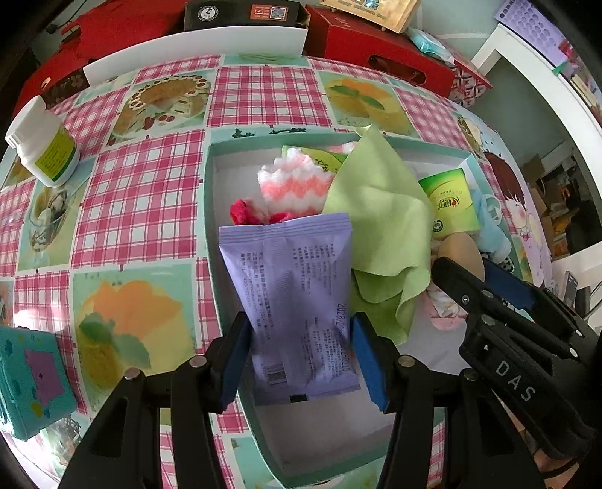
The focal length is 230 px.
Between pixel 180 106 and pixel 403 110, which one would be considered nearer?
pixel 180 106

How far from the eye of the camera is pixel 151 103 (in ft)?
0.58

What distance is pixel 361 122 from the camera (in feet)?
0.70

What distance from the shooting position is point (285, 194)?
0.426 feet

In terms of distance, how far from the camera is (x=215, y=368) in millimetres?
73

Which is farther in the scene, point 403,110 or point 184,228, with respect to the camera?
point 403,110

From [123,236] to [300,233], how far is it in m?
0.14

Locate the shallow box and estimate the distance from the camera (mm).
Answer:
[209,211], 132 mm

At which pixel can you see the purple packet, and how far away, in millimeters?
(297, 309), 106 millimeters

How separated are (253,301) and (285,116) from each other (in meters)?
0.19

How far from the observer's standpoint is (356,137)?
0.539 feet

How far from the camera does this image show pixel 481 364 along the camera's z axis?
0.218 feet

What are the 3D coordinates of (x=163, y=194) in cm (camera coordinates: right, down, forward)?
(-10.8, -5.1, 15.4)

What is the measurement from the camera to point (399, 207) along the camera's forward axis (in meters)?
0.13

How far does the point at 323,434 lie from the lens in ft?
0.41

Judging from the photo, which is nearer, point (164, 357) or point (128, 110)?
point (164, 357)

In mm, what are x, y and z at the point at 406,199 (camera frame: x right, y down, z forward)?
(66, -37, 129)

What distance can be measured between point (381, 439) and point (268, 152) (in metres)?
0.24

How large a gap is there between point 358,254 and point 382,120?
20.0 cm
